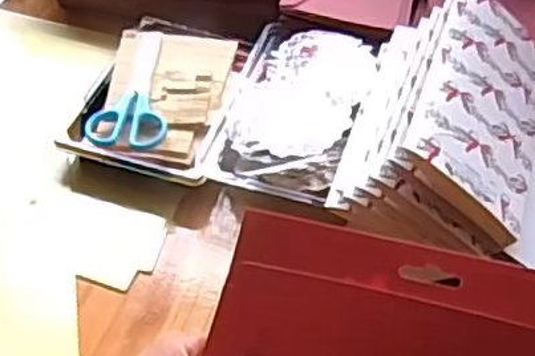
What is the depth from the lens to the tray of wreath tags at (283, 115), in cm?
54.9
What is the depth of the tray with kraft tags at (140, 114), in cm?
57.6
